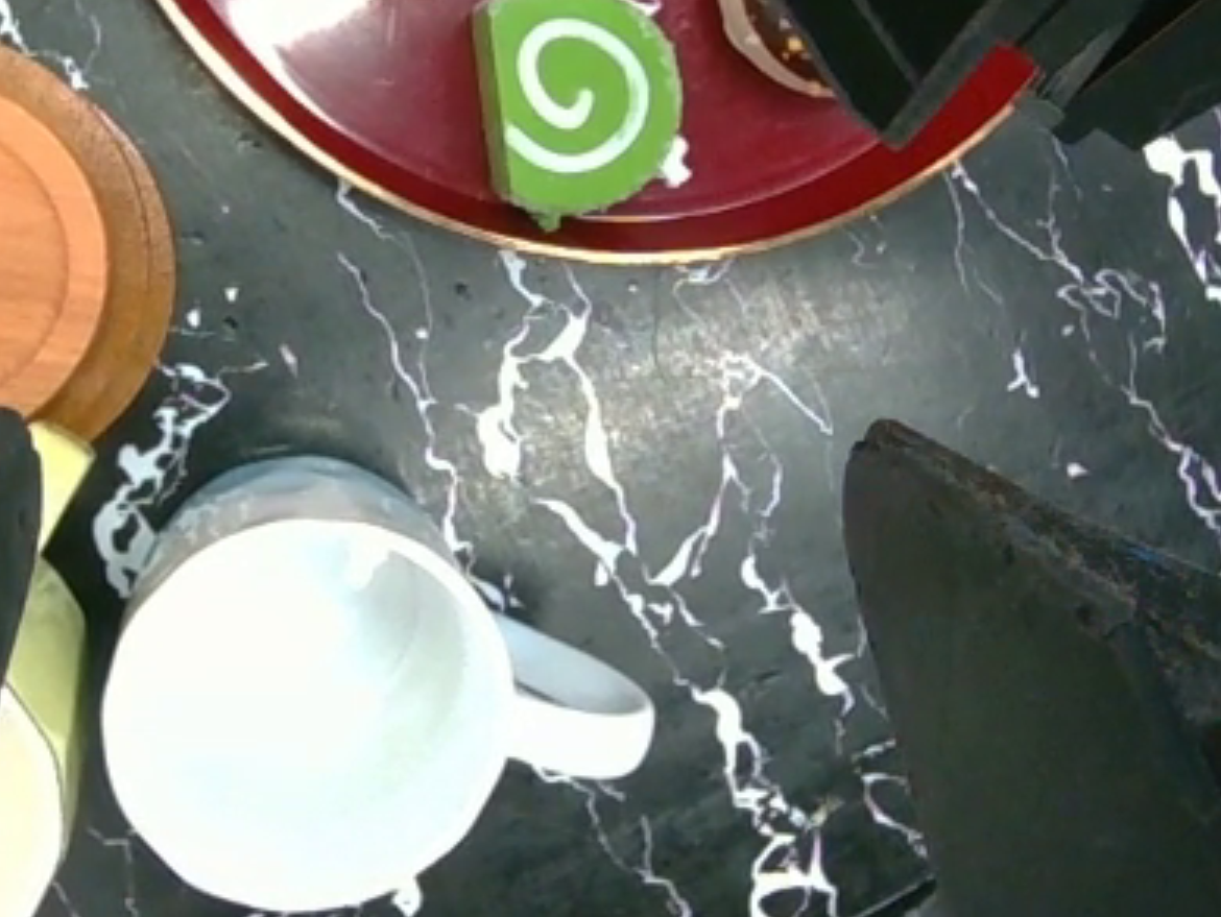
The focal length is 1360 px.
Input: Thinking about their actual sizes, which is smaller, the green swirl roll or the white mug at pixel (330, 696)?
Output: The green swirl roll
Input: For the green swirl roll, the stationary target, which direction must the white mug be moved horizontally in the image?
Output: Right
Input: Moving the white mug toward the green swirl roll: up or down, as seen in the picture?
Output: Up
